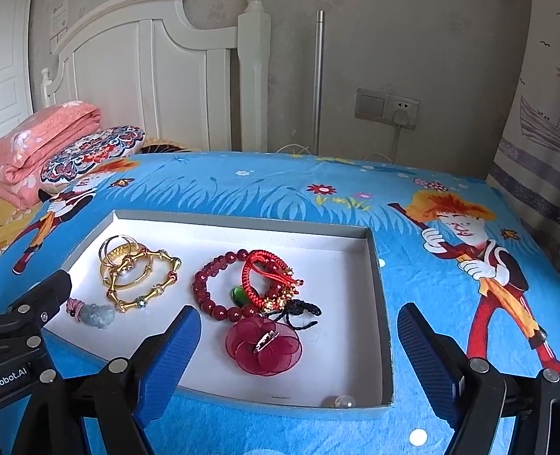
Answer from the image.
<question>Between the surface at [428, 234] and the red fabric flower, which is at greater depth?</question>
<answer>The surface at [428, 234]</answer>
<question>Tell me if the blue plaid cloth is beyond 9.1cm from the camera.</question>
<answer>Can't see any blue plaid cloth</answer>
